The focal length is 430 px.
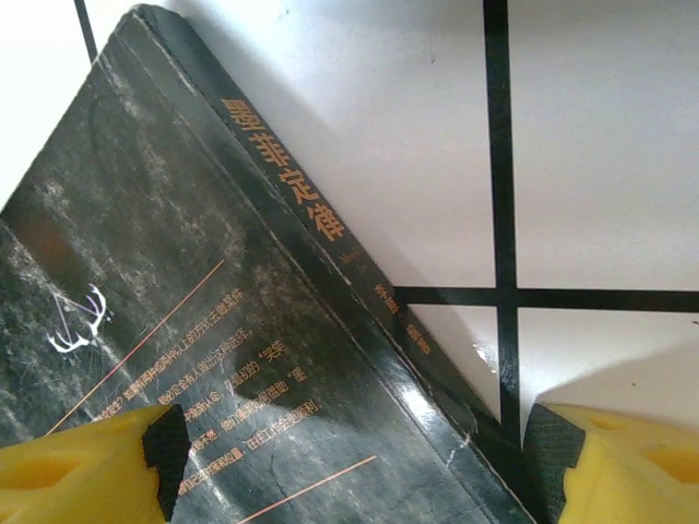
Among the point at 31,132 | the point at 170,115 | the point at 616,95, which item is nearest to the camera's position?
the point at 616,95

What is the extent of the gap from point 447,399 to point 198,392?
6.2 centimetres

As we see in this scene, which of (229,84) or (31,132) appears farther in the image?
(31,132)

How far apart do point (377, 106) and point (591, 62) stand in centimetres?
3.7

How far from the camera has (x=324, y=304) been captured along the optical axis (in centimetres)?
8.7

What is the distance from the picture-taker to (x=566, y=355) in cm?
8.3

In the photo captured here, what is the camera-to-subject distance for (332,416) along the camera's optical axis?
0.305 feet

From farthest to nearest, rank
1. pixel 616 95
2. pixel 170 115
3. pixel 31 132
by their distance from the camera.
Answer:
pixel 31 132 > pixel 170 115 > pixel 616 95

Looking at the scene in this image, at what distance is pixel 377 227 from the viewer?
92mm

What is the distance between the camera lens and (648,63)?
0.07m

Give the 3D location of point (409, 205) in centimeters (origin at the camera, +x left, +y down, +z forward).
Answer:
(-1.2, -1.2, 8.7)

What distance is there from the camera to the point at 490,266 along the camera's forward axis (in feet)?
0.28

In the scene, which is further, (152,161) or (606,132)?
(152,161)

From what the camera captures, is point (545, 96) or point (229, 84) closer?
point (545, 96)

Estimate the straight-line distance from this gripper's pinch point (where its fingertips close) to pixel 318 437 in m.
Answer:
0.01

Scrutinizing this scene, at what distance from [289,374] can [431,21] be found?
0.07 meters

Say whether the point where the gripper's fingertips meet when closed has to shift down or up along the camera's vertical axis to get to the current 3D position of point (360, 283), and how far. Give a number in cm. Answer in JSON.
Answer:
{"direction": "up", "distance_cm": 3.1}

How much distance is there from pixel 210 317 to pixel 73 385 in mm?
64

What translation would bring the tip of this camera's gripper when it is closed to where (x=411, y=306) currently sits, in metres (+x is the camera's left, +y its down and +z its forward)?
(-0.011, -0.026, 0.000)

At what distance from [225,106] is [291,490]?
89mm

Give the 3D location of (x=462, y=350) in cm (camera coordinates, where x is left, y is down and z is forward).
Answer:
(-2.4, 1.8, 9.2)

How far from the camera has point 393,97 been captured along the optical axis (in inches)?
3.24

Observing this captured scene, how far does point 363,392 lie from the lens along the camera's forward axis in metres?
0.09

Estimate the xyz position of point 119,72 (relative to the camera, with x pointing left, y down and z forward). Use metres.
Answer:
(0.049, -0.042, 0.092)

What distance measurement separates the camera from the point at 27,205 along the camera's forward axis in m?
0.12

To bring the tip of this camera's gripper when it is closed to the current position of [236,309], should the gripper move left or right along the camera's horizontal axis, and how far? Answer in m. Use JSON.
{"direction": "left", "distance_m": 0.027}

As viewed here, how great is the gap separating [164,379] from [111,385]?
0.02 meters
